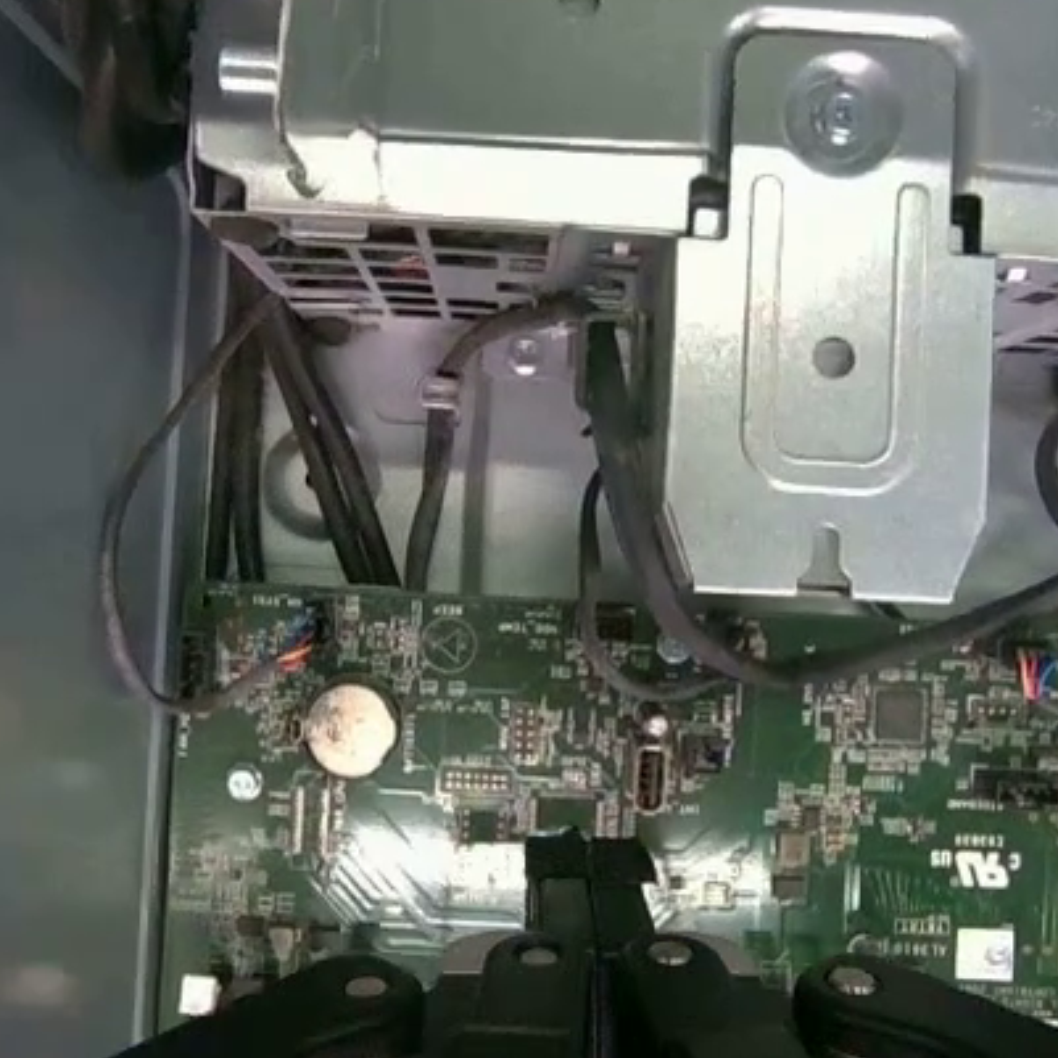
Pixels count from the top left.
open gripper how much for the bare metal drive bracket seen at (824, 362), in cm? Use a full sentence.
Measured across, the bare metal drive bracket seen at (824, 362) comes to 4.8 cm.
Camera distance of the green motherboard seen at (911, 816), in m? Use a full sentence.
The range from the camera to the green motherboard seen at (911, 816) is 0.237 m.
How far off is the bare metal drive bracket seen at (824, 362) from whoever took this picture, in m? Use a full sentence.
The bare metal drive bracket seen at (824, 362) has a depth from the camera of 0.157 m.
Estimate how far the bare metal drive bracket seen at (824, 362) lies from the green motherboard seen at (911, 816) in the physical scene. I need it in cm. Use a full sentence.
Taking depth into account, the green motherboard seen at (911, 816) and the bare metal drive bracket seen at (824, 362) are 13.1 cm apart.
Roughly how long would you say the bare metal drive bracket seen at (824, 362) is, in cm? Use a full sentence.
At full length, the bare metal drive bracket seen at (824, 362) measures close to 8.6 cm.
